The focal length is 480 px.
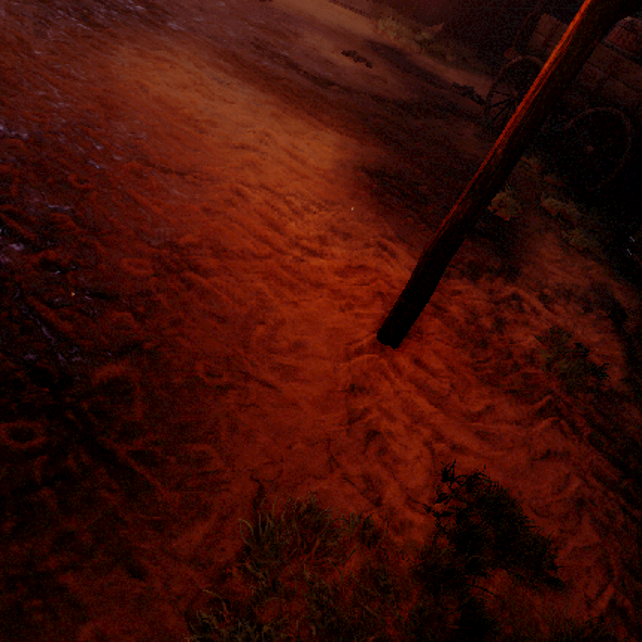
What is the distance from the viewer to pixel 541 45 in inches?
320

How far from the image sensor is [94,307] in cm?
273

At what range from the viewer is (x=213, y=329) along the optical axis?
293 centimetres

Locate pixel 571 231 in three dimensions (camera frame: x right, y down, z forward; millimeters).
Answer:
(3116, -1081, 6323)

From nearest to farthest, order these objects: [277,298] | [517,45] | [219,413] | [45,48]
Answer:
[219,413]
[277,298]
[45,48]
[517,45]

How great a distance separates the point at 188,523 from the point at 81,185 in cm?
268

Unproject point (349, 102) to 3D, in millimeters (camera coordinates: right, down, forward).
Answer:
(370, -3060, 7094)

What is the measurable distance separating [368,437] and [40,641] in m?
1.81

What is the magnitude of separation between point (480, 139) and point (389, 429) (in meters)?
6.73

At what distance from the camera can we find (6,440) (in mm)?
1978

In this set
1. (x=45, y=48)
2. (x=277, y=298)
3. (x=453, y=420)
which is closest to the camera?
(x=453, y=420)

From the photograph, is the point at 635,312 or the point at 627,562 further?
the point at 635,312

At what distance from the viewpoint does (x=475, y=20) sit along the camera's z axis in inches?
576

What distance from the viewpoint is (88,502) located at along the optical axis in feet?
6.32

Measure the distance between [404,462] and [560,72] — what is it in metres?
2.05

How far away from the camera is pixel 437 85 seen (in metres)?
9.81

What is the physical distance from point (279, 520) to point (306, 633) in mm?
489

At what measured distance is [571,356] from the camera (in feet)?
13.7

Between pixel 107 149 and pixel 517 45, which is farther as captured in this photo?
pixel 517 45

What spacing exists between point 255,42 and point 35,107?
4597mm

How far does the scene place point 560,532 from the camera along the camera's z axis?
9.00 ft

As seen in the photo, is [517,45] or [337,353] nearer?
[337,353]

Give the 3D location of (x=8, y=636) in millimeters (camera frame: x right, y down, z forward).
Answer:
(-1095, 1106, 1510)
